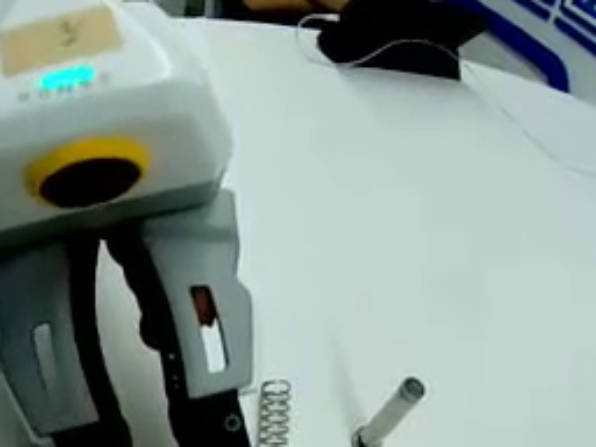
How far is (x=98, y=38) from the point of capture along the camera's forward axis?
8.9 centimetres

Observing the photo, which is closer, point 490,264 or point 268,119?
point 490,264

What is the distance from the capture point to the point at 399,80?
0.637 meters

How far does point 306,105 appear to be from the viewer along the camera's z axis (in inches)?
19.93

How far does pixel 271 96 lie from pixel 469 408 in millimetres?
360

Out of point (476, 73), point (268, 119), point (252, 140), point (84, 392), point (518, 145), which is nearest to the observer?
point (84, 392)

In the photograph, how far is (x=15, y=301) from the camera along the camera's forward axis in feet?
0.412

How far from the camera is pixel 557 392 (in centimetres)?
29.8

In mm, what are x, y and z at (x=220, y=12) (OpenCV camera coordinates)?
(-174, -545, 1172)

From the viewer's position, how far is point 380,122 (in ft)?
1.704

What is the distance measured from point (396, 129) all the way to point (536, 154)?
0.715 feet

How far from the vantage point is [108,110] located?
0.284 ft

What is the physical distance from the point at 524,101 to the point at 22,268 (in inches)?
31.84

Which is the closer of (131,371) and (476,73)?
(131,371)

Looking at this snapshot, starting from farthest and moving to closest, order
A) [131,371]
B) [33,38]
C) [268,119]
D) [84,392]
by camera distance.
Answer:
[268,119] → [131,371] → [84,392] → [33,38]

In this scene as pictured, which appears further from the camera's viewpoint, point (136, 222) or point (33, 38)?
point (136, 222)

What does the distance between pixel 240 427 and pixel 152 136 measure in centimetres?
9.0

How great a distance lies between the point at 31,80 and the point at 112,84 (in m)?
0.016

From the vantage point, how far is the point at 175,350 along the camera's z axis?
0.458ft

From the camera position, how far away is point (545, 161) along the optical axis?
0.579m

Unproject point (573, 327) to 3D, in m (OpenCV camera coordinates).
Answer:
(0.231, 0.073, 0.354)

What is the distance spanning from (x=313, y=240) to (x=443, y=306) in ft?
0.336

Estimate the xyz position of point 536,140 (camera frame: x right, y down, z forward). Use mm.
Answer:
(336, -123, 625)
